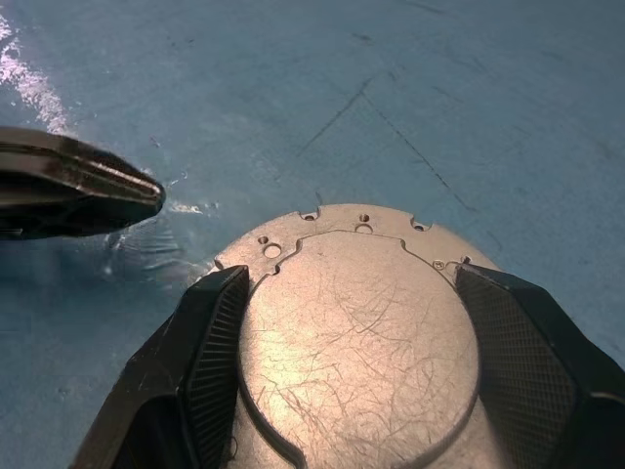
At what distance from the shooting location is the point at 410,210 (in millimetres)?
158

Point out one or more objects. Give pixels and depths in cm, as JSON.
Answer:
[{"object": "lid", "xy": [361, 331], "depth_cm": 8.9}]

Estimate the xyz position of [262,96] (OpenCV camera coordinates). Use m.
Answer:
(-0.024, -0.072, 0.197)

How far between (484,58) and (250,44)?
0.136 metres

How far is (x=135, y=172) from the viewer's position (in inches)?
4.73

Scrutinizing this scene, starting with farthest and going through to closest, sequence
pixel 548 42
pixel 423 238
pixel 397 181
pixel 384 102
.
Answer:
1. pixel 548 42
2. pixel 384 102
3. pixel 397 181
4. pixel 423 238

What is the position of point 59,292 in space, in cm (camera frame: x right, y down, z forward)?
(-8.7, 1.9, 13.4)

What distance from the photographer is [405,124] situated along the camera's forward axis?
0.615 feet

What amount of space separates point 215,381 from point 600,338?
0.426 feet

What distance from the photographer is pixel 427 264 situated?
102 mm

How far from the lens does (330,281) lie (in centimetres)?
9.9

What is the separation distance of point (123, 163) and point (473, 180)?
0.454 feet

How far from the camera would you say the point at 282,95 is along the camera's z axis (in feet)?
0.648

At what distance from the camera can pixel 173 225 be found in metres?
0.151

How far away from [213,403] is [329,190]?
10.7cm

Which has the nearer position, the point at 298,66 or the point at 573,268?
the point at 573,268

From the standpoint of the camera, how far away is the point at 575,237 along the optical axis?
0.499 feet

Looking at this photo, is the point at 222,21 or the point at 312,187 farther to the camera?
the point at 222,21
